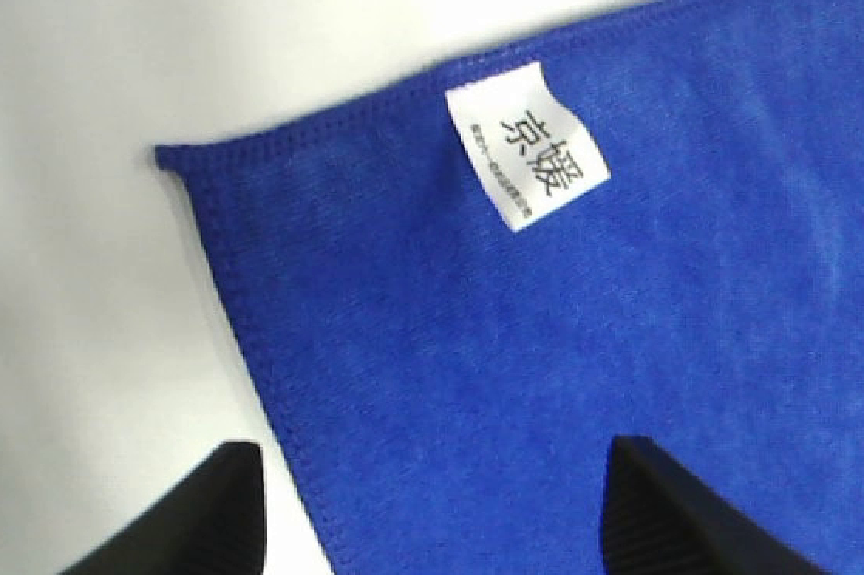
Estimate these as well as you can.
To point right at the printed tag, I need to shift 2.2 cm right and 4.2 cm up.
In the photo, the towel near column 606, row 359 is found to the right of the gripper.
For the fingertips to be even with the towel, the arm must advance 8.2 cm.
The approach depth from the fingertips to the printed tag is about 6.8 cm.
